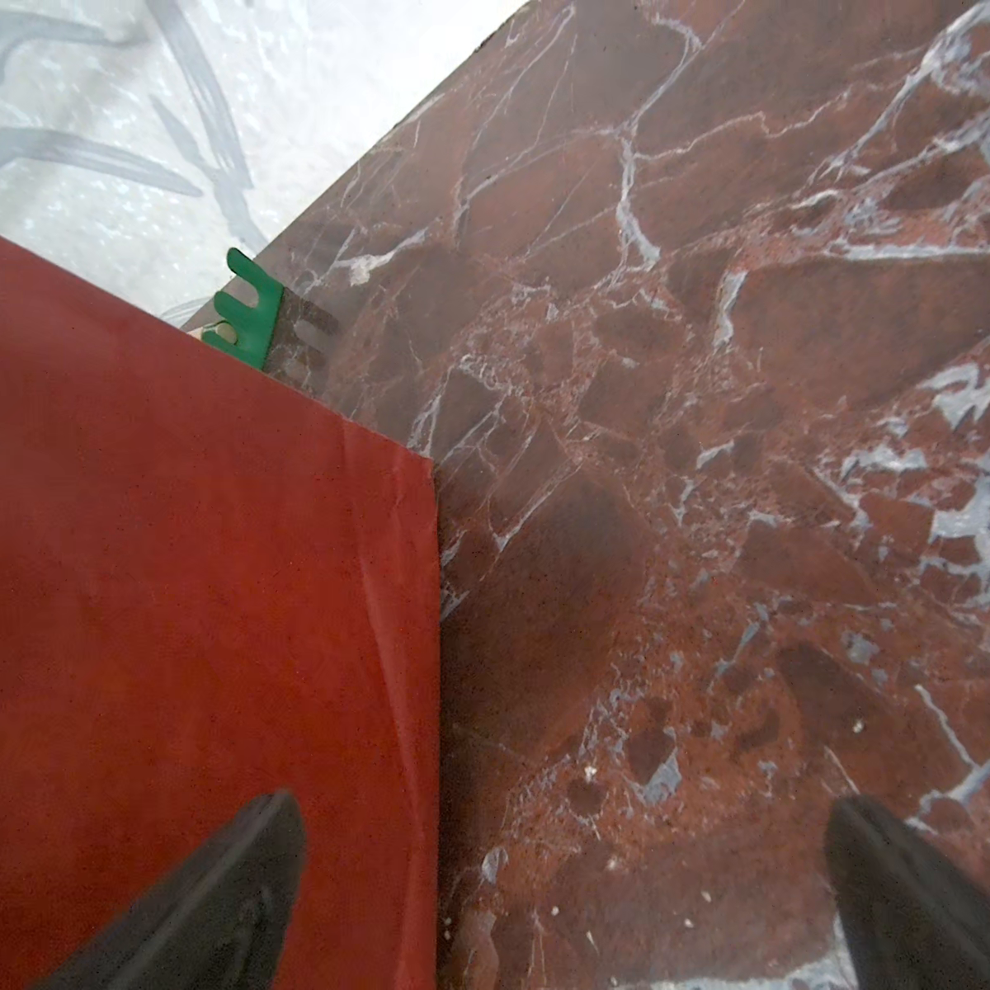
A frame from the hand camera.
**Fingertips: closer than 70 millimetres to the red bag near (112, 562)? True or false?**
false

